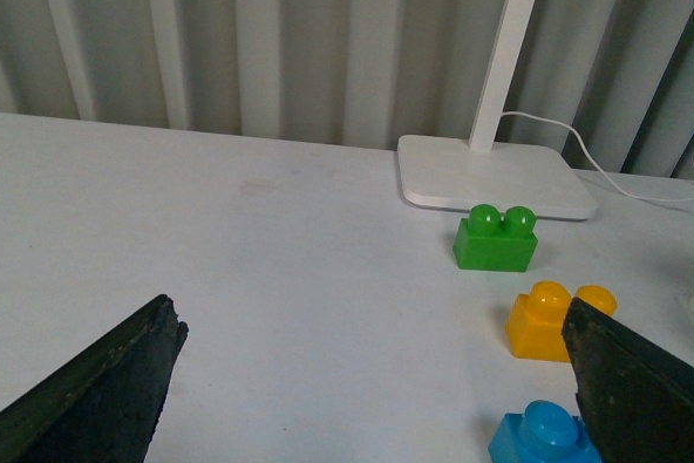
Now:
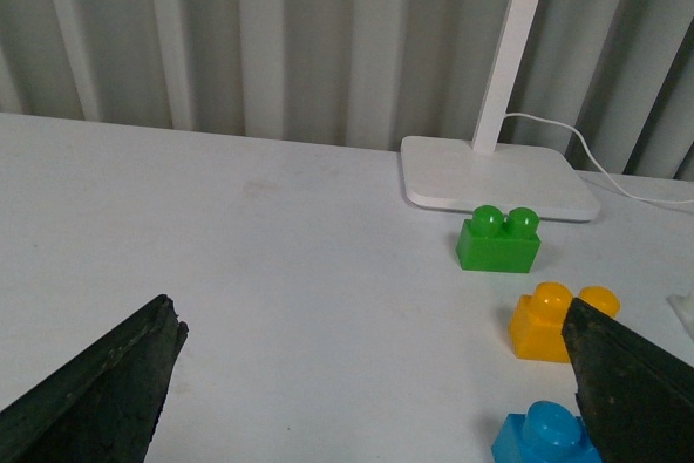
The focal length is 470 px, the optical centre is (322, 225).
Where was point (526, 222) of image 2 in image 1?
[523, 220]
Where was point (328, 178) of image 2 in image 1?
[325, 177]
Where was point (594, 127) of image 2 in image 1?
[591, 125]
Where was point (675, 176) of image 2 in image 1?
[673, 174]
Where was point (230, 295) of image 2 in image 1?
[226, 295]
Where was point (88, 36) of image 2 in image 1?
[83, 35]
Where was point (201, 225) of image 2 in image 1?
[197, 225]
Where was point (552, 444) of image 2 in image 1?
[549, 444]
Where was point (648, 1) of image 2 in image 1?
[645, 0]
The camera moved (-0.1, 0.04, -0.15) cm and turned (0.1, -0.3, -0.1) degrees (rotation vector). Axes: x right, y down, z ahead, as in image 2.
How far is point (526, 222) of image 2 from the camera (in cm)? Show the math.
Match in image 1: (523, 220)
Lens distortion: small
Corrected for the turn = (523, 220) rotated by (-0.1, 0.3, 0.1) degrees = (526, 221)
Parallax in y = 221 - 222 = -1 px, too small to triangulate
Depth by eye ≈ 40.1 cm
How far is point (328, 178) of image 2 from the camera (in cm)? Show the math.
Match in image 1: (325, 177)
Lens distortion: small
Corrected for the turn = (325, 177) rotated by (-0.1, 0.3, 0.1) degrees = (328, 178)
Parallax in x = 328 - 328 = 0 px, too small to triangulate
Depth by eye ≈ 56.2 cm
